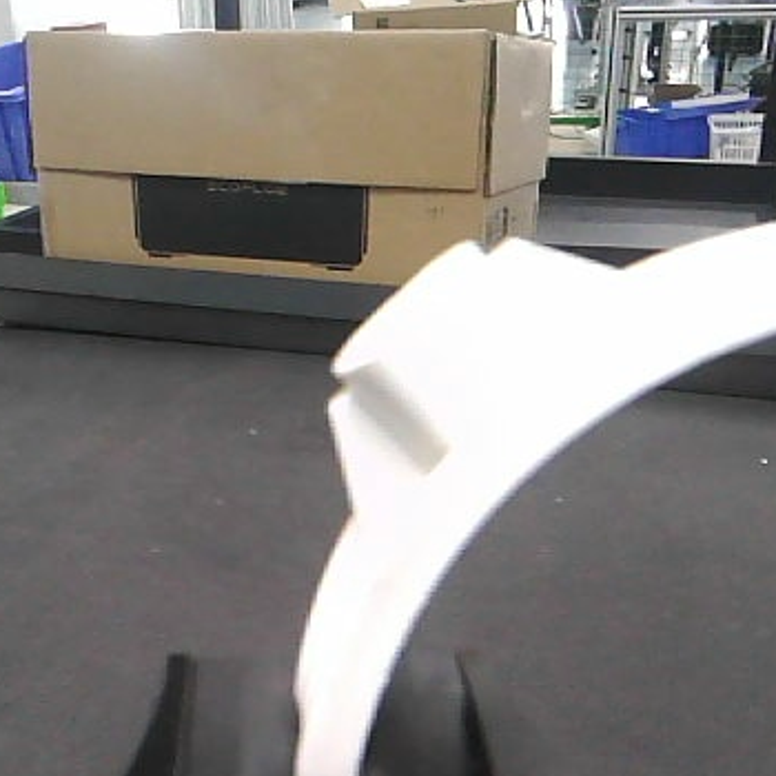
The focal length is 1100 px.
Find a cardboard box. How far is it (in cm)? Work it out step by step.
Position in the image: (340, 156)
Opposite edges: (36, 157), (544, 157)
Size in pixels = 544 − 36 = 508 px
Actual size ≈ 51.6 cm
Depth = focal length × actual size ÷ size in pixels = 1100 × 51.6 ÷ 508 = 111.7 cm
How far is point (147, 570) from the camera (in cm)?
75.0
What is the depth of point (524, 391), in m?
0.098
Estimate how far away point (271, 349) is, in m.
1.104
